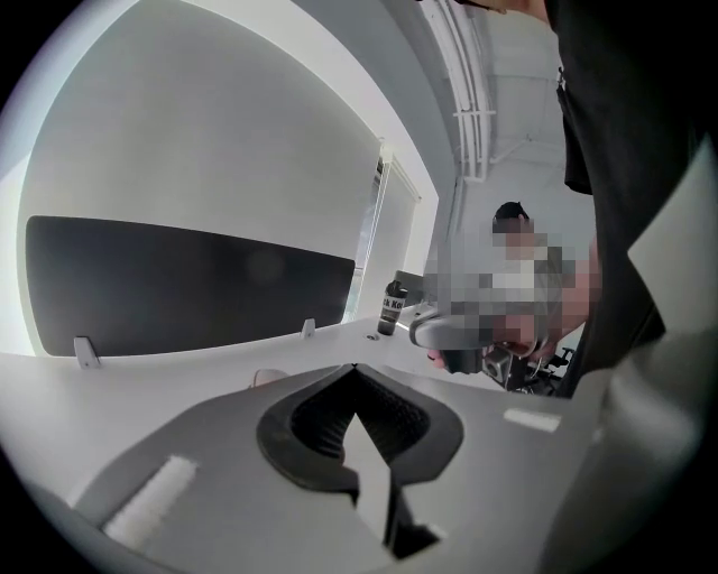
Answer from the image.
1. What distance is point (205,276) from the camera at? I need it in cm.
about 24.3 centimetres
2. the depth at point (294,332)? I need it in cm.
about 44.7 centimetres
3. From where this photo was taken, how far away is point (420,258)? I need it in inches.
about 61.4 inches
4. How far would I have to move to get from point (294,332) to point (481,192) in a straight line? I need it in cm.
about 371.2 centimetres
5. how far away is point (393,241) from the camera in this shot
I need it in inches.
about 51.3 inches
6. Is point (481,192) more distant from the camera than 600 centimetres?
nope
